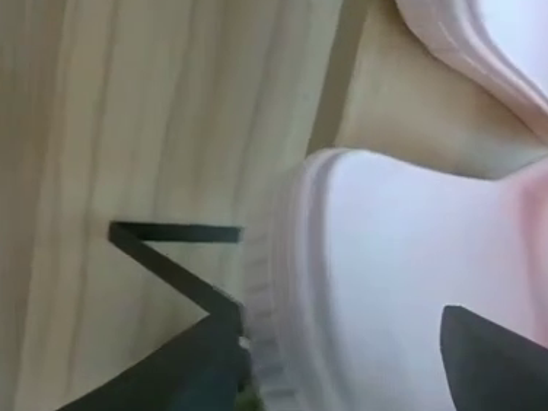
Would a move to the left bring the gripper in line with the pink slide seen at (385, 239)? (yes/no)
No.
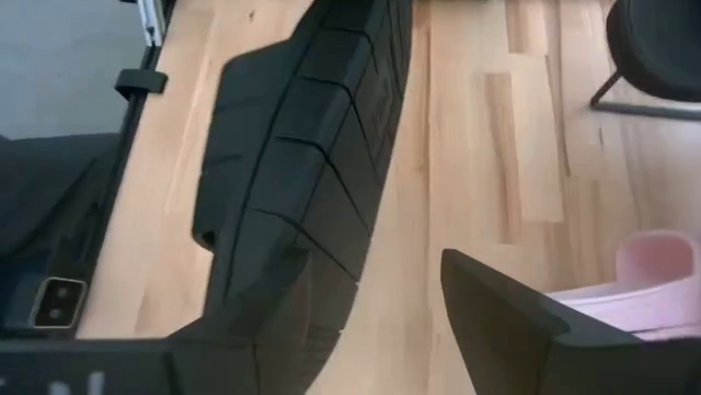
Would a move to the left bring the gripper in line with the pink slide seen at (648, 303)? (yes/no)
No.
